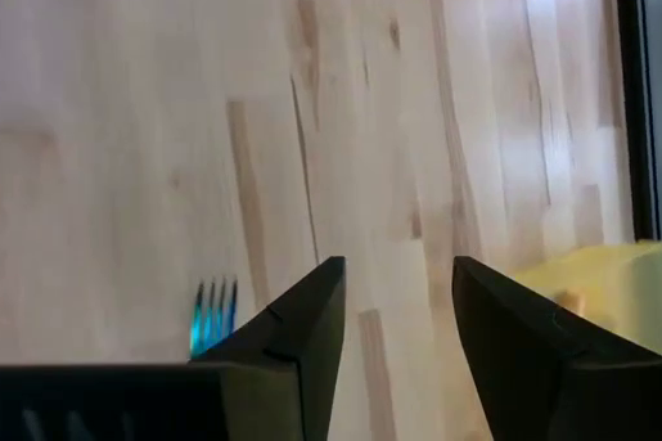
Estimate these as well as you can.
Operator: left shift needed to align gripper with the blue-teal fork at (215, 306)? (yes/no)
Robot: yes
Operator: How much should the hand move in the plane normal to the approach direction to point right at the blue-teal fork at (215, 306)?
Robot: 0.106 metres left and 0.091 metres down
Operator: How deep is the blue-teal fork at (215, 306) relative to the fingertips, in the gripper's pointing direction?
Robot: 0.123 metres
